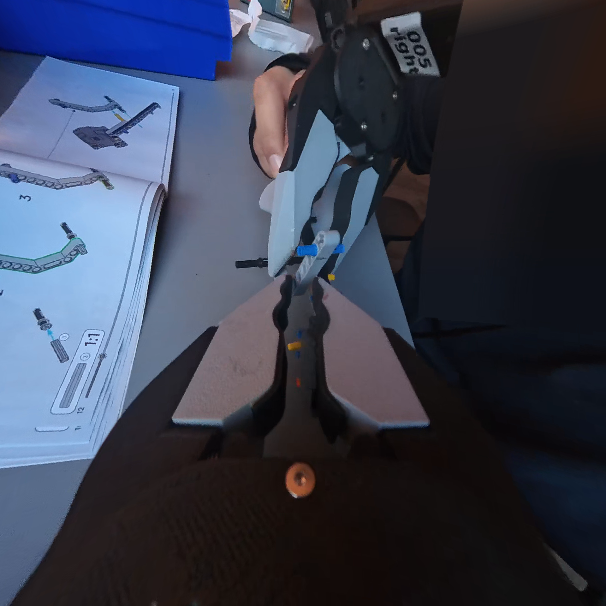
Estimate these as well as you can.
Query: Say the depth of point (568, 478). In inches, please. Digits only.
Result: 6.6
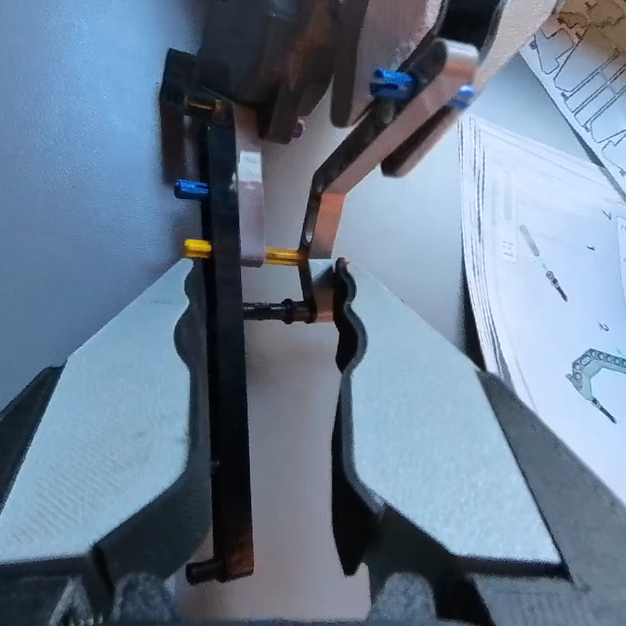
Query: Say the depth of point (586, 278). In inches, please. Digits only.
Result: 9.5
